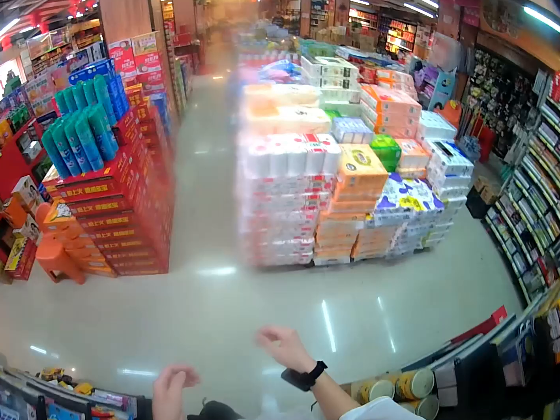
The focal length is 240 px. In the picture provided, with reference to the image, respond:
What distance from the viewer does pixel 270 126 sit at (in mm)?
1117

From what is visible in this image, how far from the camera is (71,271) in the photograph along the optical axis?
1.356 meters

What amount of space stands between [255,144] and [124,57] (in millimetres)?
1891

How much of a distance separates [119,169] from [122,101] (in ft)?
1.340

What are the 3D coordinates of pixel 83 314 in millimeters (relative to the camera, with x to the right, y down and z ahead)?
(-1488, 820, 1283)

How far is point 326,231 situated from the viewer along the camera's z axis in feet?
4.674

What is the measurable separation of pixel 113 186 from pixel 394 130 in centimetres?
174.7

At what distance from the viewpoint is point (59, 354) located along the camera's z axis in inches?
36.19

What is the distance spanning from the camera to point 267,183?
112.6 cm

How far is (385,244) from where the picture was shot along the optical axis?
1618 mm

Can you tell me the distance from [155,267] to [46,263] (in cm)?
100.6

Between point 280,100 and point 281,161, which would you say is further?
point 280,100

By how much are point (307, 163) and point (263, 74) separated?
4.493ft

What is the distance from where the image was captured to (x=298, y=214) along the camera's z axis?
4.229 ft

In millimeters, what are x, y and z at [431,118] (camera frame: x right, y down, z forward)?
(1169, -677, 1478)

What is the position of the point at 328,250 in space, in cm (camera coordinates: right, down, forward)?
(32.6, 26.5, 158.1)

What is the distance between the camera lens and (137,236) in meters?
1.263

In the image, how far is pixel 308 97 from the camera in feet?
4.075

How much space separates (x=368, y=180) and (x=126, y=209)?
1.242 meters
